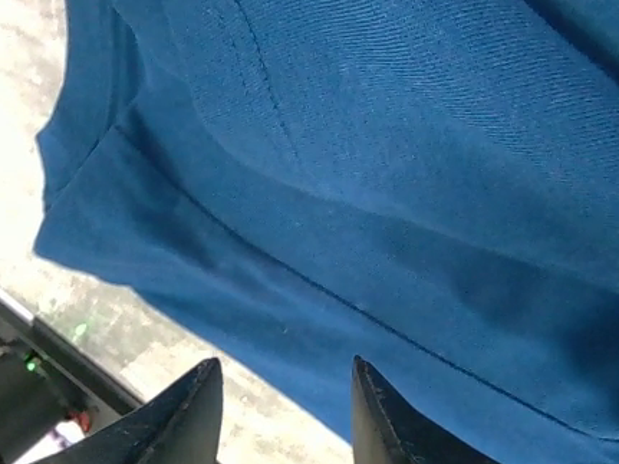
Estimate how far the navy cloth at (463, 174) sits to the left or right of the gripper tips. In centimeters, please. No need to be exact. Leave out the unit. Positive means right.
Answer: 4
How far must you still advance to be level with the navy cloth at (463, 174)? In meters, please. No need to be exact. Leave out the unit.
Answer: 0.02
